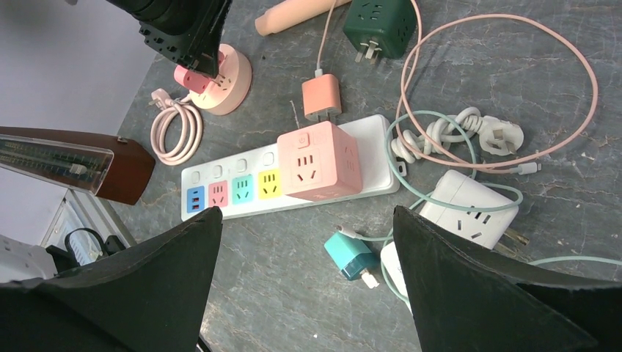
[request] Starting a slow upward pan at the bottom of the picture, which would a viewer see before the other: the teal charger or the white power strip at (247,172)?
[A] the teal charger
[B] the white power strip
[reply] [A]
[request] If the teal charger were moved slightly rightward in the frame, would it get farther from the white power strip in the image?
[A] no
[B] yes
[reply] [B]
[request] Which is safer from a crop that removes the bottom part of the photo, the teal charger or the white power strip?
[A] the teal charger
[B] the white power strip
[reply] [B]
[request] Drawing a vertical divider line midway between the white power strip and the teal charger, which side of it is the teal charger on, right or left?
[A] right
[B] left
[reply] [A]
